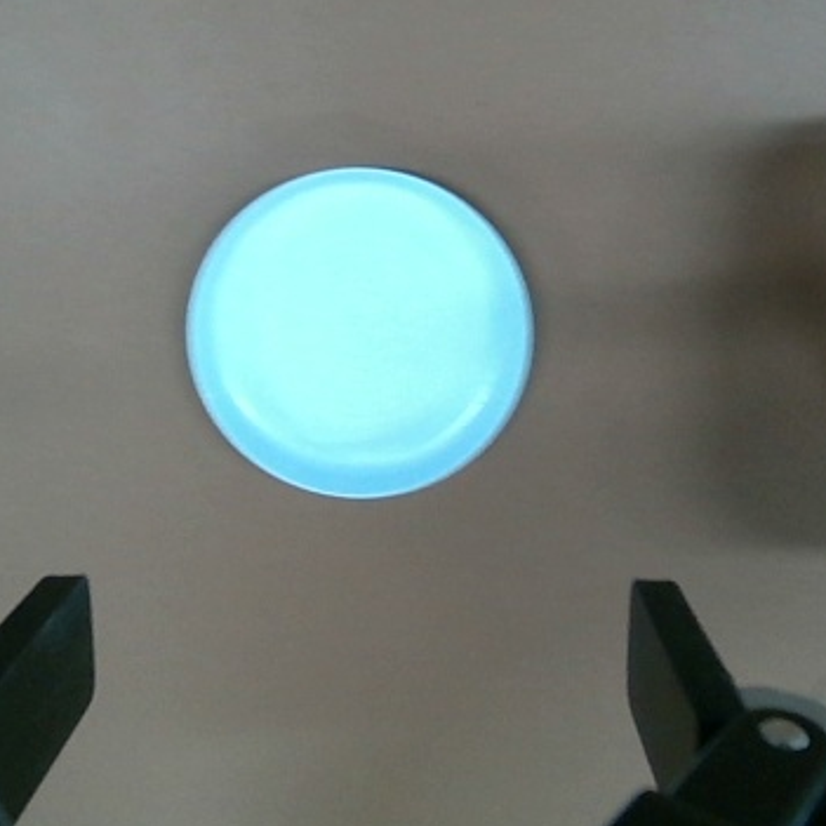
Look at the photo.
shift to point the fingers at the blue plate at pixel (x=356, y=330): 24 millimetres to the left, then 6 millimetres up.
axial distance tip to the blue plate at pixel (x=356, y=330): 349 millimetres.
